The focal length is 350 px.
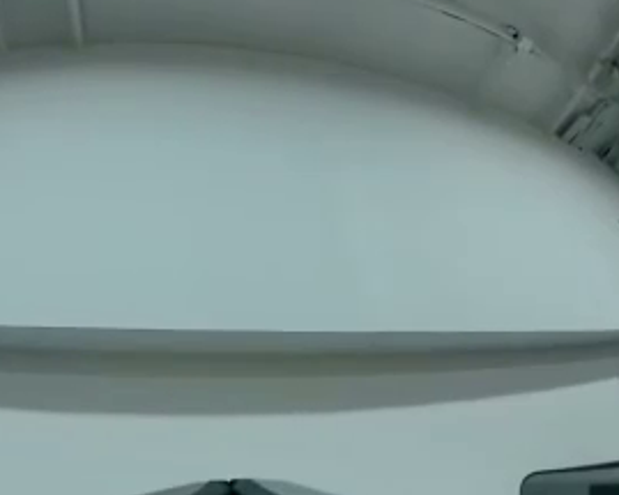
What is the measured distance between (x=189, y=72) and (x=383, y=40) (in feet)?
3.41

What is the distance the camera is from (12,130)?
89.3 cm

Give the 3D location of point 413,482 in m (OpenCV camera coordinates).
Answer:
(0.286, 0.565, 0.762)

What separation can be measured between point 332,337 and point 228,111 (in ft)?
2.96

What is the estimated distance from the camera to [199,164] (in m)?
1.00

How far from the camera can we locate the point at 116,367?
0.70m

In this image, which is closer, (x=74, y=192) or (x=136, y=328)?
(x=136, y=328)

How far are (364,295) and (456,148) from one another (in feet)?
3.44

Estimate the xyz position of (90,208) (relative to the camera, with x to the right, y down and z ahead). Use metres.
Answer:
(-0.555, -0.118, 0.784)

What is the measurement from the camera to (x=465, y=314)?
37.32 inches

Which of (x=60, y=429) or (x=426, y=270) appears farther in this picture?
(x=426, y=270)

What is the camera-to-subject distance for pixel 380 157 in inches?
51.68

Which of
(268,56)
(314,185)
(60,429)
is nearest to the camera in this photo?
(60,429)

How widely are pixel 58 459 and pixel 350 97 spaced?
1.71 meters

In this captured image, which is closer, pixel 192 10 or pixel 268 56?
pixel 192 10

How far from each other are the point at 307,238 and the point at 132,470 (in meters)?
0.71

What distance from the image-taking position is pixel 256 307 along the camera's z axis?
2.467 feet

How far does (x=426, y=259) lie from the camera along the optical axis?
103.3cm

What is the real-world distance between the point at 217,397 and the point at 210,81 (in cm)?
123.6

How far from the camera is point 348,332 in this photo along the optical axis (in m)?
0.80

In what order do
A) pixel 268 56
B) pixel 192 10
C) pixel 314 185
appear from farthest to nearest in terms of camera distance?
pixel 268 56
pixel 192 10
pixel 314 185

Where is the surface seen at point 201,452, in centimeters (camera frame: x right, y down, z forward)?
(-22.0, 44.9, 65.0)

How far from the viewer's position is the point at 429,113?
5.687 ft
